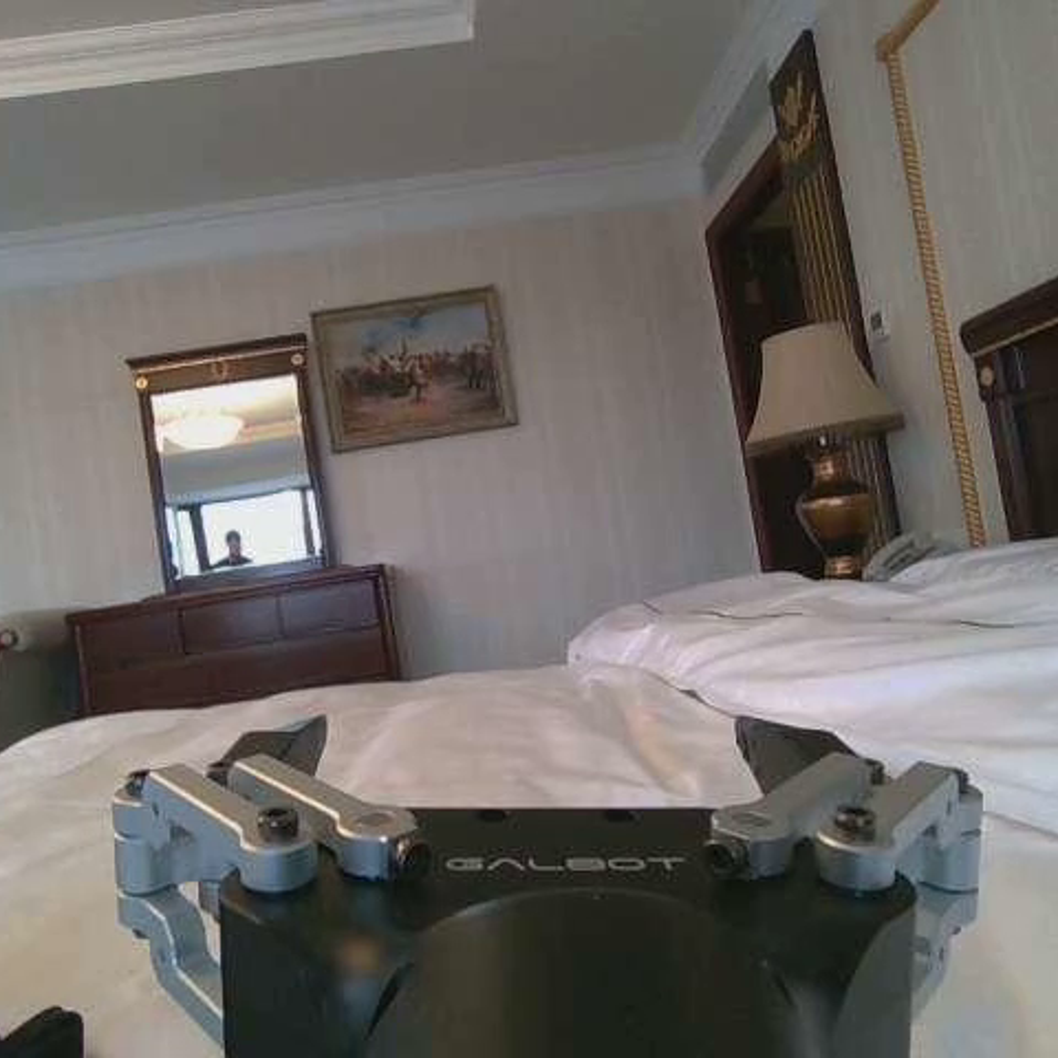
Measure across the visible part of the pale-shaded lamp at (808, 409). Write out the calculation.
Physical span ≈ 56.2 cm
Edge pixels: (765, 340), (872, 510)
Span in pixels = √((872 - 765)² + (510 - 340)²) = 201 px
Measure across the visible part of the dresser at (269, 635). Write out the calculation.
Physical span ≈ 113.9 cm
Edge pixels: (78, 664), (392, 618)
Span in pixels = √((392 - 78)² + (664 - 618)²) = 317 px
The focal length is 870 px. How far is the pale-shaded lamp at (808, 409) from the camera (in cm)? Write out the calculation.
Depth = focal length × physical span / span in pixels = 870 × 56.2 / 201 = 243.3 cm
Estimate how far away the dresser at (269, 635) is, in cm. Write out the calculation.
Depth = focal length × physical span / span in pixels = 870 × 113.9 / 317 = 312.6 cm
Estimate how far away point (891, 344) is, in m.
2.414
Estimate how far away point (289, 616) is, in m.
3.127
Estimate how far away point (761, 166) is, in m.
3.032
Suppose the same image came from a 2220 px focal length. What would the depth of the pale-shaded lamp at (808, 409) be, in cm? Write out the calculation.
Depth = focal length × physical span / span in pixels = 2220 × 56.2 / 201 = 620.7 cm
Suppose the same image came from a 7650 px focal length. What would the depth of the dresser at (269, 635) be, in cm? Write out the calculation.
Depth = focal length × physical span / span in pixels = 7650 × 113.9 / 317 = 2748.7 cm
